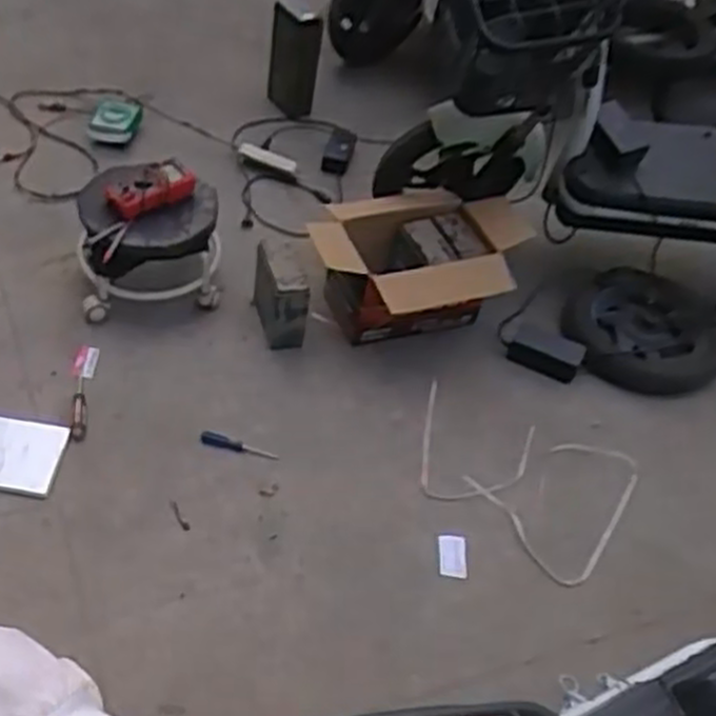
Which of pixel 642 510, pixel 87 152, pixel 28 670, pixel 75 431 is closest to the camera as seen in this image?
pixel 28 670

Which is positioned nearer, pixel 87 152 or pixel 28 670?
pixel 28 670

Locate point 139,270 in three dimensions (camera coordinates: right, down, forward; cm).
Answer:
(-50.1, -19.1, 193.7)

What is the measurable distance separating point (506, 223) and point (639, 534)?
804 millimetres

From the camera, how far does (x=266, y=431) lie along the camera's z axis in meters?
1.853

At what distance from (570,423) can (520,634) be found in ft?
1.959

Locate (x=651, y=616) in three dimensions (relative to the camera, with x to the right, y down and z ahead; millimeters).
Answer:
(562, 511, 1679)

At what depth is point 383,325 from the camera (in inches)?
80.17

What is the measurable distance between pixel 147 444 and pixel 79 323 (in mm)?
408

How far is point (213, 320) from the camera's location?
204.3cm

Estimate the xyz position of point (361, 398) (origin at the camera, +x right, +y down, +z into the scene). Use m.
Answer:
(0.001, 0.102, 1.950)

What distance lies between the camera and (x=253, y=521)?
1651 mm

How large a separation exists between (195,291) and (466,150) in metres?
0.757

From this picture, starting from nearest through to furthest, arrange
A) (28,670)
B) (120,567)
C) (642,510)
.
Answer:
(28,670) → (120,567) → (642,510)

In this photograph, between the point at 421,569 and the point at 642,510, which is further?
the point at 642,510

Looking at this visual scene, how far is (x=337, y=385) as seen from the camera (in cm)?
197.3

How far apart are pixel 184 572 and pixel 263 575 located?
151 millimetres

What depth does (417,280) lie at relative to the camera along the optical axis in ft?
6.429

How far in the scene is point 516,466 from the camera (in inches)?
74.30

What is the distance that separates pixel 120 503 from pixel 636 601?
1.045m

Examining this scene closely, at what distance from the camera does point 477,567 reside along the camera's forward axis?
1.680m

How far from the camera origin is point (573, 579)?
1.702m

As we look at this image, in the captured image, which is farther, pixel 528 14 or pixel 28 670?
pixel 528 14
